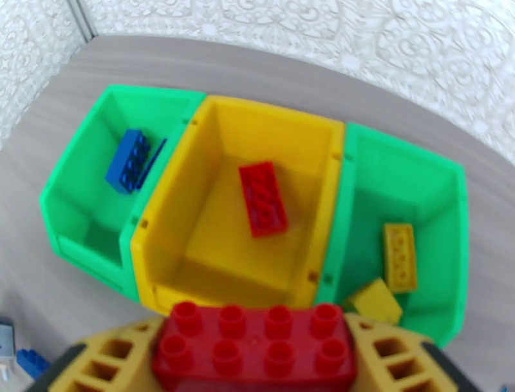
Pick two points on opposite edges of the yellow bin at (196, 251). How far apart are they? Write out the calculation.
Actual size ≈ 12.2 cm
Edges: (151, 195), (328, 233)
Size in the image = √((328 - 151)² + (233 - 195)²) = 181 px
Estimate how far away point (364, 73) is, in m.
0.35
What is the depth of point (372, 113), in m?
0.31
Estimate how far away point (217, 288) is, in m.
0.22
